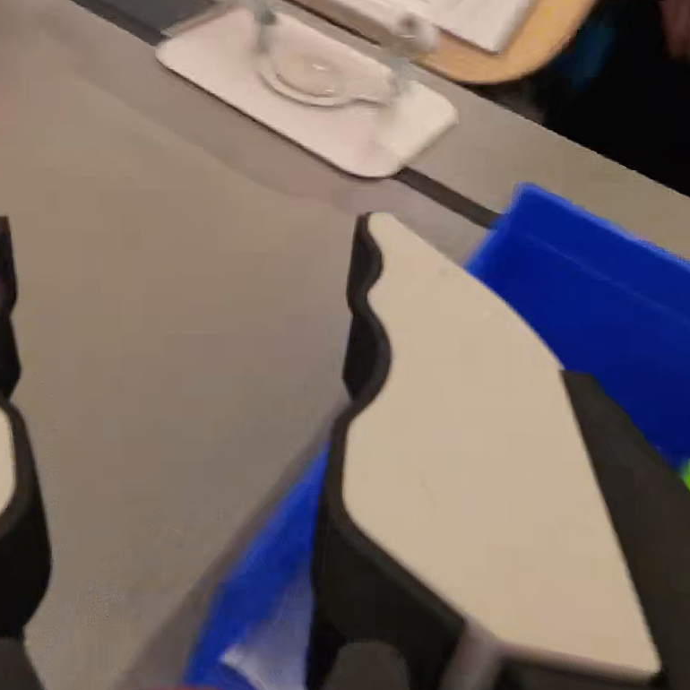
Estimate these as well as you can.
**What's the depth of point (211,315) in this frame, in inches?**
16.3

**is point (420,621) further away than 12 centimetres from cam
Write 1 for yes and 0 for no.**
0

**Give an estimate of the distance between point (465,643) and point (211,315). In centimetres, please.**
35.8

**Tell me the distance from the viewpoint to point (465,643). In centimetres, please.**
7.0

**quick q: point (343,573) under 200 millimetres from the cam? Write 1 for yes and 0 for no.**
1

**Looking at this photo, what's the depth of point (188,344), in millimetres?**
395

